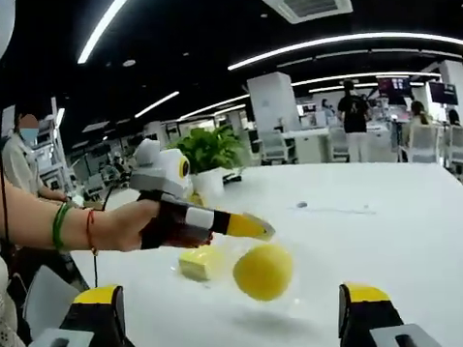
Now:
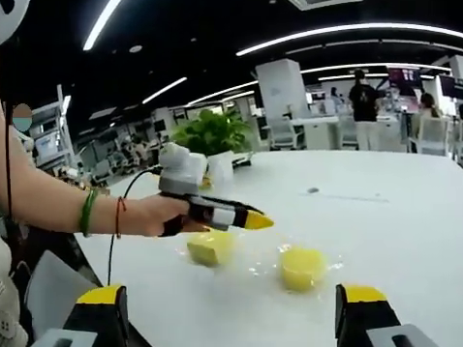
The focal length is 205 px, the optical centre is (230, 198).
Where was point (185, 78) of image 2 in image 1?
[177, 92]
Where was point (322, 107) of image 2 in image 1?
[312, 119]
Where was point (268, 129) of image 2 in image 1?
[260, 142]
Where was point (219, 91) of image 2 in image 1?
[211, 105]
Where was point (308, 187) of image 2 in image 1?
[297, 201]
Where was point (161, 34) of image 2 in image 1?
[154, 48]
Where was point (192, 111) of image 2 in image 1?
[184, 125]
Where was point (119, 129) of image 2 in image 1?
[112, 142]
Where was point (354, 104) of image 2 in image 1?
[346, 115]
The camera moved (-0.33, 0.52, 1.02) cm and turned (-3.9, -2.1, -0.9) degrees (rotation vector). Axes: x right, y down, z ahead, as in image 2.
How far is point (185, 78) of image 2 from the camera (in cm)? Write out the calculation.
Same point in image 1: (177, 92)
Lens distortion: too large to triangulate
Depth ≈ 464.0 cm
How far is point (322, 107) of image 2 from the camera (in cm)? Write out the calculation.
Same point in image 1: (312, 119)
Lens distortion: too large to triangulate
Depth ≈ 479.5 cm
